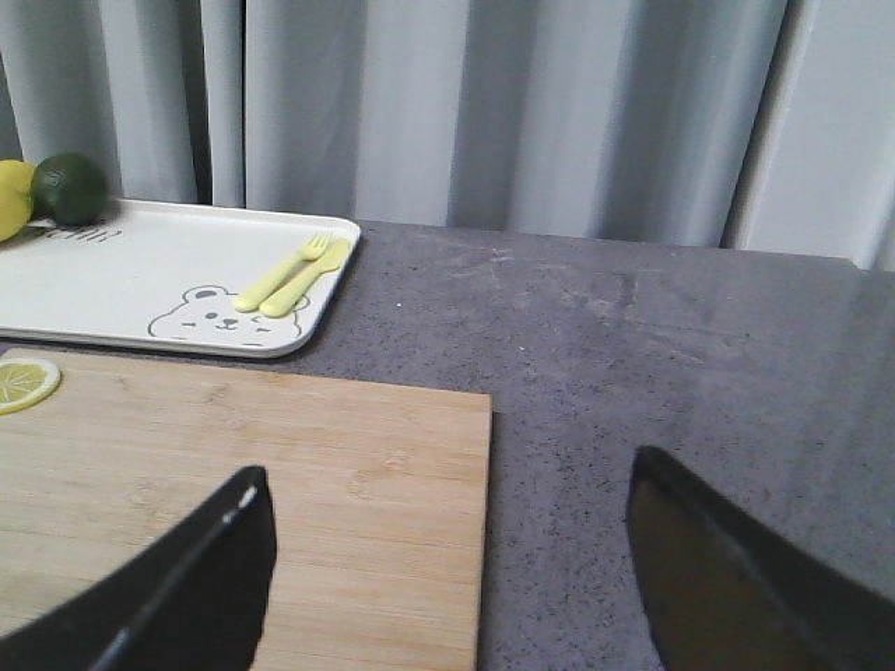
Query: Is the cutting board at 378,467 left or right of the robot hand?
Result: Left.
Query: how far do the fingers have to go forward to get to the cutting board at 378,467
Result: 9.1 in.
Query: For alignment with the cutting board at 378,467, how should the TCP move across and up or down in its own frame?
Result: Left by 1.6 in, down by 5.6 in.
